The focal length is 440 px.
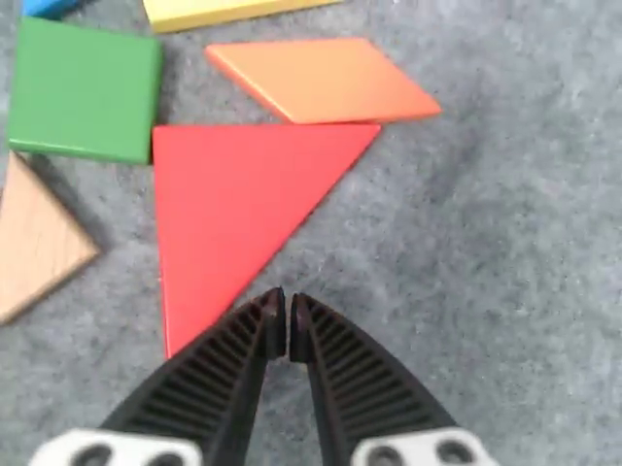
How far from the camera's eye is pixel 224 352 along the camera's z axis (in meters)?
0.100

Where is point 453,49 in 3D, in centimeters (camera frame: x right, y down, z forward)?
(5.2, -6.3, 15.5)

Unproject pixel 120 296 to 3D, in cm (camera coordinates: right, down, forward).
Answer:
(-5.7, 2.1, 13.6)

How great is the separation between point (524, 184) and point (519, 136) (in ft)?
0.057

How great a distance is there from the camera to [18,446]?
0.422 ft

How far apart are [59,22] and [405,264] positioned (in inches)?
4.92

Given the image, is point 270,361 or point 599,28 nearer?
point 270,361

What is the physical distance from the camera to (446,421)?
8.0cm

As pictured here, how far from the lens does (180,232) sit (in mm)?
126

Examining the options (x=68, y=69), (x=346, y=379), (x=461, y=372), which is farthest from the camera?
(x=461, y=372)

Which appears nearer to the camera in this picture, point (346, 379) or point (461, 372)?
point (346, 379)

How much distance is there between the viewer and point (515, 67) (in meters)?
0.159

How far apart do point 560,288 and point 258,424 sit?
114 millimetres

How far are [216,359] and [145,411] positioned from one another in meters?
0.019

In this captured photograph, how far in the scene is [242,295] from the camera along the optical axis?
13.9cm

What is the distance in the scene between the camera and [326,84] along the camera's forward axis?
0.137m

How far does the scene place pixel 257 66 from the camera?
0.439 feet

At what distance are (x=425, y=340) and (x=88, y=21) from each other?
14.5cm

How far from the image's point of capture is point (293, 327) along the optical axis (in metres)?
0.116

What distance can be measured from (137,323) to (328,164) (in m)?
0.076

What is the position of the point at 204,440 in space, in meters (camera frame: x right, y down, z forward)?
(-0.018, 0.038, 0.078)

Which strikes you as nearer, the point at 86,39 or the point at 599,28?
the point at 86,39

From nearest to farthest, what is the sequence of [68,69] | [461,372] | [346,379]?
1. [346,379]
2. [68,69]
3. [461,372]
